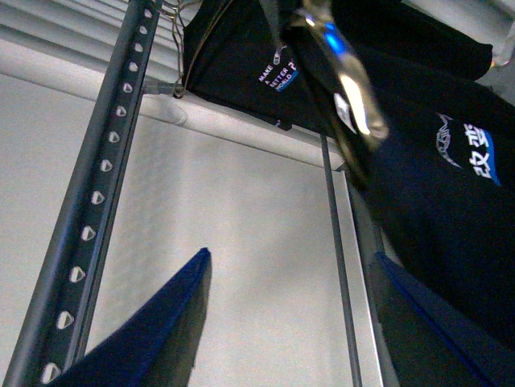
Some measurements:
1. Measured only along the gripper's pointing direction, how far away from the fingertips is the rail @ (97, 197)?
316 millimetres.
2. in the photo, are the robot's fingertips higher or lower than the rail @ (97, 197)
Lower.
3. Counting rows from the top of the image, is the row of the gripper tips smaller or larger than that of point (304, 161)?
Larger.
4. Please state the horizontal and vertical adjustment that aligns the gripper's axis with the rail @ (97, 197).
237 millimetres left, 161 millimetres down.
